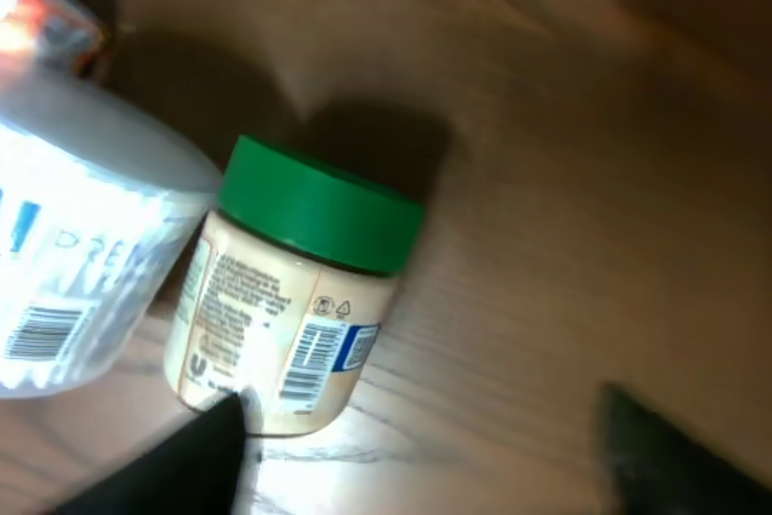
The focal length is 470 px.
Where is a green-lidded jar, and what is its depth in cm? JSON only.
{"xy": [300, 309], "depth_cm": 13.4}
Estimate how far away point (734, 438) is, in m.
0.21
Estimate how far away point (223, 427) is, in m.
0.08
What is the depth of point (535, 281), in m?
0.20
